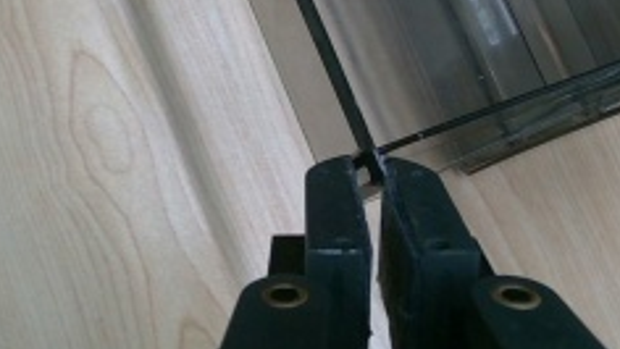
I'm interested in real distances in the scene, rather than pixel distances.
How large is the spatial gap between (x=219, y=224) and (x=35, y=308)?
0.202 ft

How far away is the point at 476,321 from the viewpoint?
2.71 inches

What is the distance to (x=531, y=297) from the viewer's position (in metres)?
0.072

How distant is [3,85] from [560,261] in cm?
20.9

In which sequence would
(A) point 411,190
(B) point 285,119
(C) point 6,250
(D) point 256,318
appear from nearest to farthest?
1. (D) point 256,318
2. (A) point 411,190
3. (C) point 6,250
4. (B) point 285,119

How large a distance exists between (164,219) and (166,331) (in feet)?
0.119

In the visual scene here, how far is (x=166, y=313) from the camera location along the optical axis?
0.606 ft

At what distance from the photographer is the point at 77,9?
0.197 meters

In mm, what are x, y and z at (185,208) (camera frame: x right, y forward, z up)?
(-42, 192, -11)

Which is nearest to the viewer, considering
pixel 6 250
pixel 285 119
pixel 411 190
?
pixel 411 190

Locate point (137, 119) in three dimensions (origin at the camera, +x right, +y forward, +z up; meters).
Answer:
(-0.058, 0.195, 0.019)

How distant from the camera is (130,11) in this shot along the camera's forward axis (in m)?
0.201

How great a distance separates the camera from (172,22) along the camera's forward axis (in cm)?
20.4

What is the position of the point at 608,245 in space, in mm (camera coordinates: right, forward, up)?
(118, 224, -28)

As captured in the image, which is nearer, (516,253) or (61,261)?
(61,261)

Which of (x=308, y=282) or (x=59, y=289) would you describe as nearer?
(x=308, y=282)

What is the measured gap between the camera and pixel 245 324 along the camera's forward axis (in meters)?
0.067

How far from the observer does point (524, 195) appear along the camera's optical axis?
220 mm

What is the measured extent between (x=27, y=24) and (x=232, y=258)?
105 millimetres

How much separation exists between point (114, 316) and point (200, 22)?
0.105m

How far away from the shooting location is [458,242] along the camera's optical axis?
0.077 m

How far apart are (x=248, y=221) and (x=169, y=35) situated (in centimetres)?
7.2

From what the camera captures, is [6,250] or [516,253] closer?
[6,250]
